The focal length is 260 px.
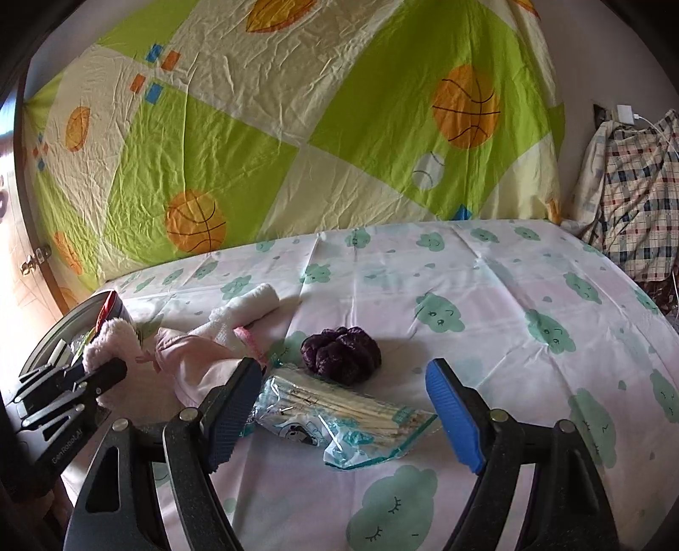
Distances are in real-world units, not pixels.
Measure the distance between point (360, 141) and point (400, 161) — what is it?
7.7 centimetres

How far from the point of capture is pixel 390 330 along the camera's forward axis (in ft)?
0.762

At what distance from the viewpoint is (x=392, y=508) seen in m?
0.105

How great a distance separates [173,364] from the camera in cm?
15.6

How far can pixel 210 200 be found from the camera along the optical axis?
0.419 m

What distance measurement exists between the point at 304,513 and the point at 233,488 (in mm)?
50

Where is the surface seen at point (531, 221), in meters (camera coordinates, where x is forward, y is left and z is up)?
(0.401, -0.371, 0.140)

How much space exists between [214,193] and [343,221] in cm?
24.7

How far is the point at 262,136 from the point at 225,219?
174 mm

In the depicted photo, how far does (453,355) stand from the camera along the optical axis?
193 mm

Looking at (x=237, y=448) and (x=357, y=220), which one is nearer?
(x=237, y=448)

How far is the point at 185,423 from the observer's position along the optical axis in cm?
6.2

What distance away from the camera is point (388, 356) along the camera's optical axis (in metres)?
0.207

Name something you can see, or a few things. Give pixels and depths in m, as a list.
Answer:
- purple scrunchie [340,350]: 0.180 m

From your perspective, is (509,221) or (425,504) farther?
(509,221)

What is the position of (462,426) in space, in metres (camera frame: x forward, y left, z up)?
(0.071, -0.040, -0.044)

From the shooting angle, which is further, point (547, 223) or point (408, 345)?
point (547, 223)

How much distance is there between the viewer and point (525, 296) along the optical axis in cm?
23.3
